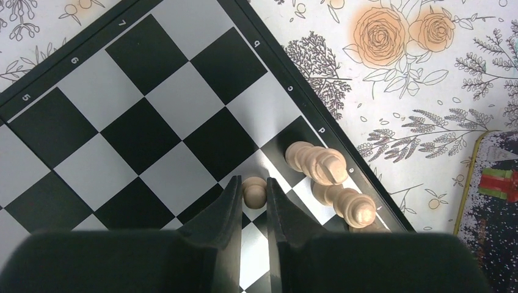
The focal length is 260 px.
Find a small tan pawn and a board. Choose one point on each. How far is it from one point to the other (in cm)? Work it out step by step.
Small tan pawn: pixel (254, 184), depth ≈ 13.8 cm
Board: pixel (168, 106), depth ≈ 14.6 cm
Offset across the image ≈ 6.4 cm
Depth offset = 14.6 - 13.8 = 0.8 cm
Distance = sqrt(offset across the image^2 + depth offset^2) = sqrt(6.4^2 + 0.8^2) = 6.4 cm
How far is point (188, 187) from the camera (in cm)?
15.2
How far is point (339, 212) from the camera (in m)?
0.128
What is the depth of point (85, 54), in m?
0.138
